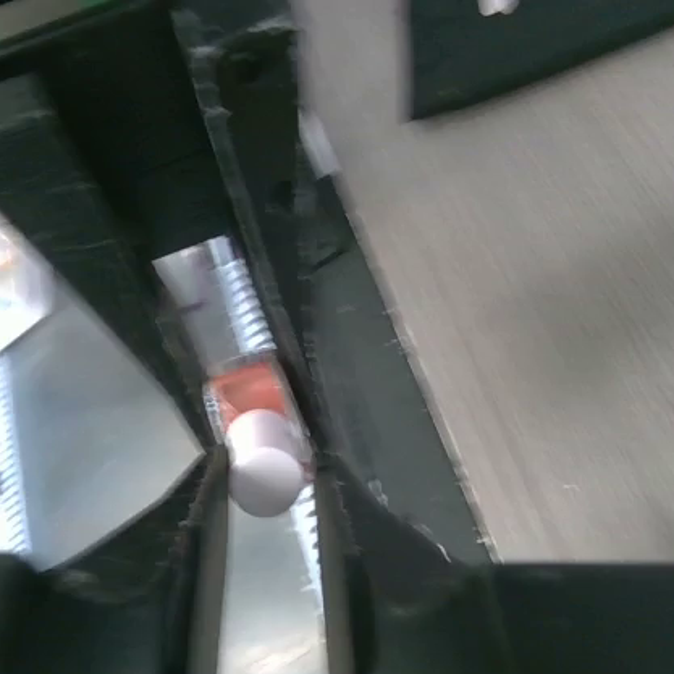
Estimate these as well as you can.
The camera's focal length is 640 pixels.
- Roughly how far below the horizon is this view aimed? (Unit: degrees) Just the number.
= 56
